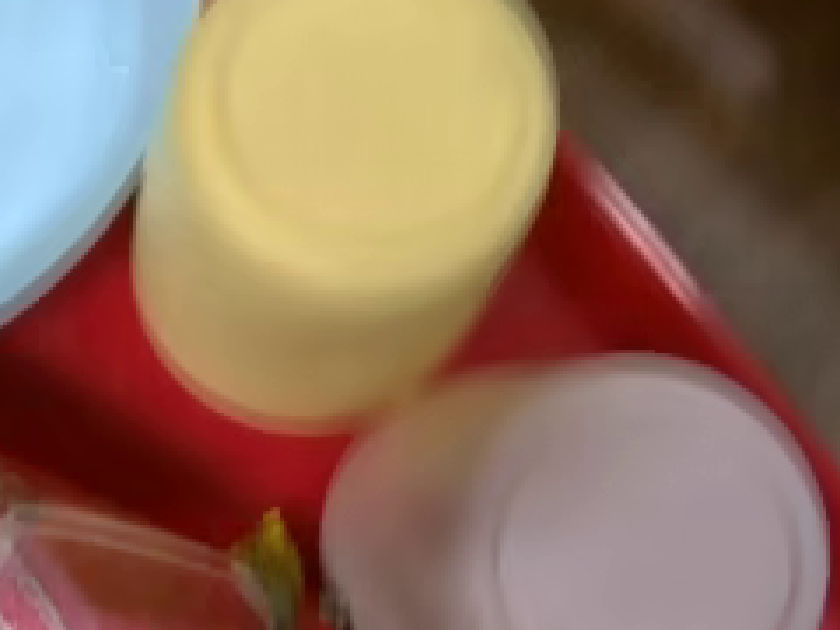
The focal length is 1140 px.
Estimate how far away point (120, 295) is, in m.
0.240
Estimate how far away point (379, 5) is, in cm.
15.7
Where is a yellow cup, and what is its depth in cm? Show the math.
Pixel: (358, 131)
Opposite edges: (172, 105), (516, 243)
Size in the image = √((516 − 172)² + (243 − 105)²) = 371 px
True size ≈ 5.2 cm
Distance from the camera = focal length × true size / size in the image = 1140 × 5.2 / 371 = 16.0 cm
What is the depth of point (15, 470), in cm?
19.9
